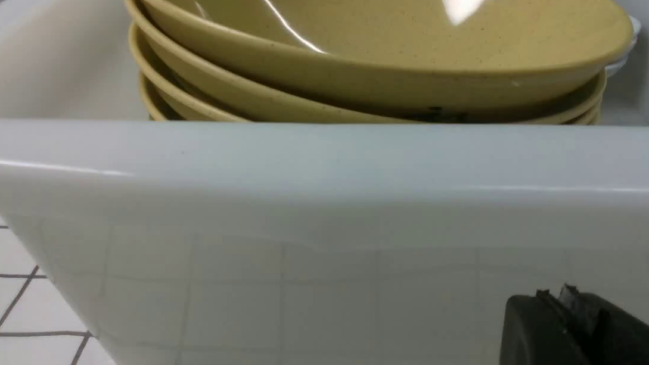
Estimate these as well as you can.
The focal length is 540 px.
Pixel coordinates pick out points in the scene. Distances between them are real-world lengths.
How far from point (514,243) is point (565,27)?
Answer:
Approximately 18 centimetres
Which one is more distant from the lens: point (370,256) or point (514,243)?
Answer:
Point (370,256)
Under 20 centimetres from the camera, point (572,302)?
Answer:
Yes
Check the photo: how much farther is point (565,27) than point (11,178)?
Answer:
Approximately 13 centimetres
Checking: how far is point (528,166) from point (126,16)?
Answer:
Approximately 23 centimetres
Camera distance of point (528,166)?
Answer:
Approximately 13 centimetres
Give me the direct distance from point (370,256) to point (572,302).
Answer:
Approximately 7 centimetres
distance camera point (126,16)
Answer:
Approximately 28 centimetres
